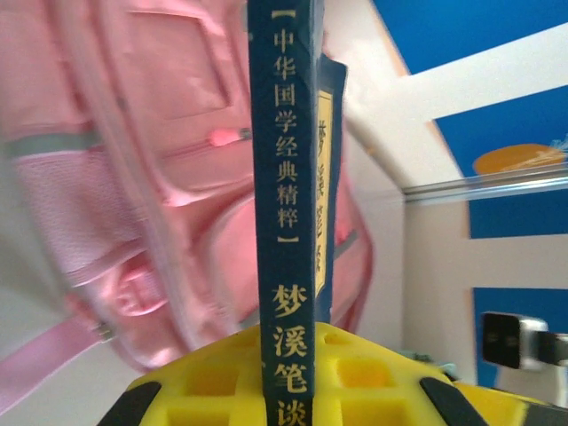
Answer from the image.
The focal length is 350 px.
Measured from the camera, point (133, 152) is 0.228 meters away.
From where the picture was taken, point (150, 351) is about 0.250 meters away.
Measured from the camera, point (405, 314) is 0.813 meters away.
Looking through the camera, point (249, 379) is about 0.065 meters away.
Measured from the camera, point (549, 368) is 0.256 meters away.
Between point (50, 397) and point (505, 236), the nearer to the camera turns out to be point (50, 397).
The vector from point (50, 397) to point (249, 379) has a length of 0.237 meters.
